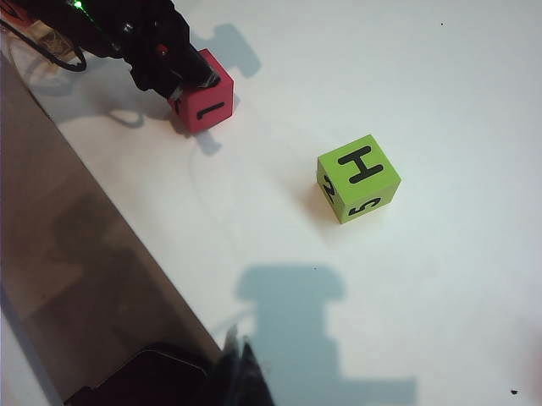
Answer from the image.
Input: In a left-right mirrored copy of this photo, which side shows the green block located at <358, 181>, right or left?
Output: Left
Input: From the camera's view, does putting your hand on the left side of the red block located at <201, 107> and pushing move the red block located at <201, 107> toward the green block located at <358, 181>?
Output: Yes
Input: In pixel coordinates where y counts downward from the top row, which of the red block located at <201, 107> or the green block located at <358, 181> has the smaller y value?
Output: The red block
